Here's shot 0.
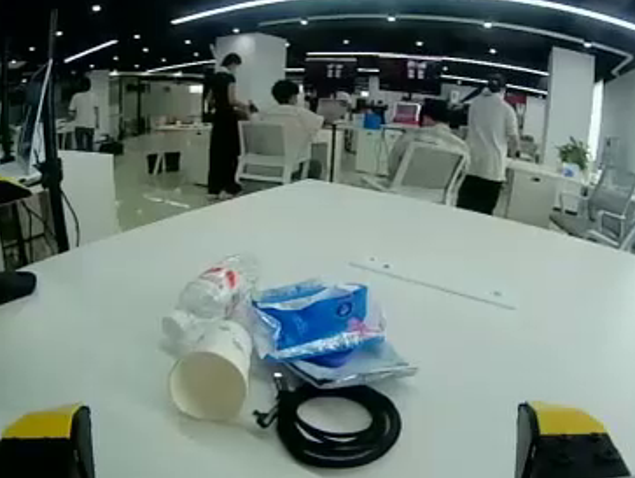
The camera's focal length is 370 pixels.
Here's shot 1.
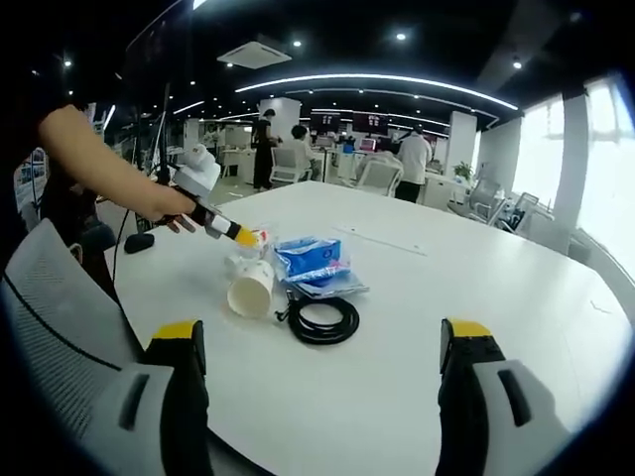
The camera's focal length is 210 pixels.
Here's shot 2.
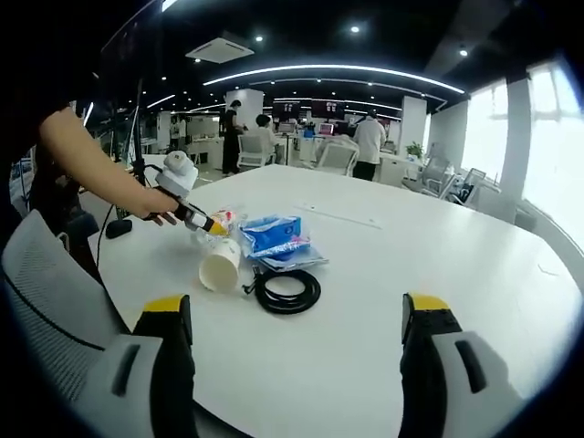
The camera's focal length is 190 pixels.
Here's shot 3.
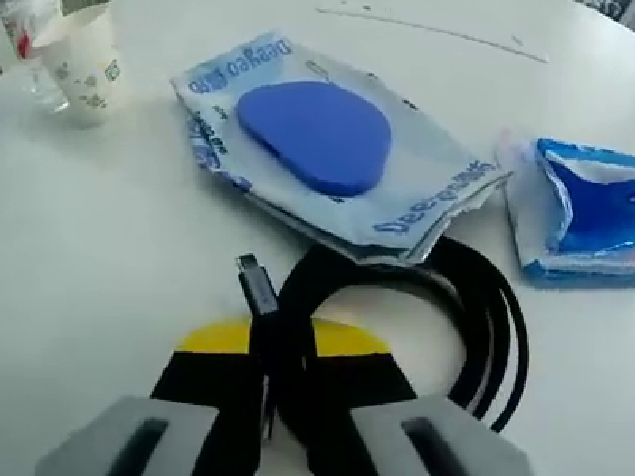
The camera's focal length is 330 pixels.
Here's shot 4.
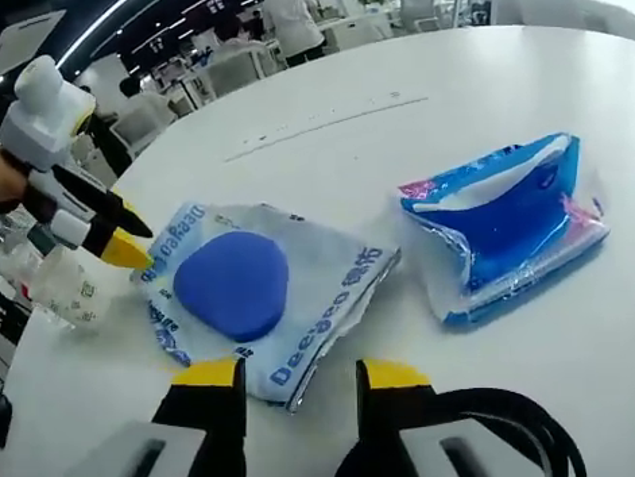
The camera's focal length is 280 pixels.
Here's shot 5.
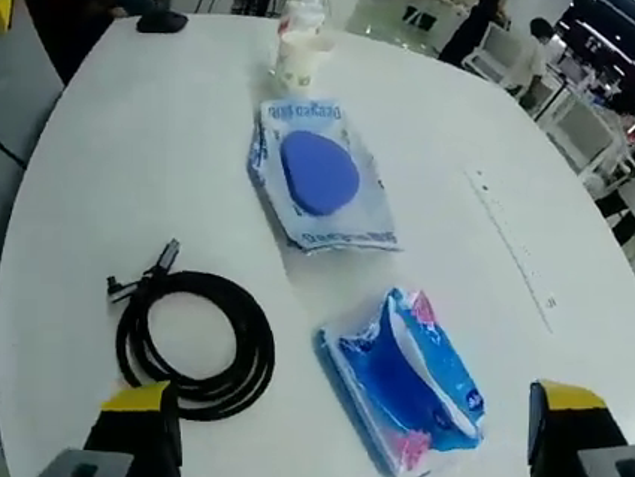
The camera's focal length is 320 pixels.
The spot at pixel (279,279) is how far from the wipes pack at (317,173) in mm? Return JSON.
{"estimate_mm": 116}
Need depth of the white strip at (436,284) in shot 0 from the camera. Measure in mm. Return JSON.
{"estimate_mm": 576}
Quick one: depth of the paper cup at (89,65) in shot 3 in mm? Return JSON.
{"estimate_mm": 170}
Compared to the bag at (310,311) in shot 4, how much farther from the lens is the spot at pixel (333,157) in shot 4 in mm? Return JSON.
{"estimate_mm": 135}
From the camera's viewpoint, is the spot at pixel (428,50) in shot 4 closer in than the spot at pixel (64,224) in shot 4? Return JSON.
{"estimate": false}
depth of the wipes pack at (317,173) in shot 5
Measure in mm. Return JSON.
{"estimate_mm": 305}
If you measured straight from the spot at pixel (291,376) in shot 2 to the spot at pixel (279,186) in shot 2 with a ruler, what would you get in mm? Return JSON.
{"estimate_mm": 739}
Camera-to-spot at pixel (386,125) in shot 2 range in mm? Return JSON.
{"estimate_mm": 4916}
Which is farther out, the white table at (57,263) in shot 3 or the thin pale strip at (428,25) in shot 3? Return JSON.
{"estimate": "thin pale strip"}
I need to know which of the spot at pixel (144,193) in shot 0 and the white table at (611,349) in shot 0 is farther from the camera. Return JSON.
{"estimate": "spot at pixel (144,193) in shot 0"}
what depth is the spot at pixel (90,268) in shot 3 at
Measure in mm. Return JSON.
{"estimate_mm": 148}
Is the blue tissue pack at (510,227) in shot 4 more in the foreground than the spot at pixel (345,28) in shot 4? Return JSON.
{"estimate": true}
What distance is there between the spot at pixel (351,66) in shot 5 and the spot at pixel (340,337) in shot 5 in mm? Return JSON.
{"estimate_mm": 494}
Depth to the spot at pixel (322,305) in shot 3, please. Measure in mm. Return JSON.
{"estimate_mm": 143}
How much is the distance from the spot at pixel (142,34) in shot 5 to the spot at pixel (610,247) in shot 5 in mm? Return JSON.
{"estimate_mm": 1114}
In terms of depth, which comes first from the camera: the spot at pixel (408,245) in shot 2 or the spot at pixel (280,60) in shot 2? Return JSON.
{"estimate": "spot at pixel (408,245) in shot 2"}
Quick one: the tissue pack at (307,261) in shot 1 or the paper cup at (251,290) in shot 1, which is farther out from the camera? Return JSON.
{"estimate": "tissue pack"}
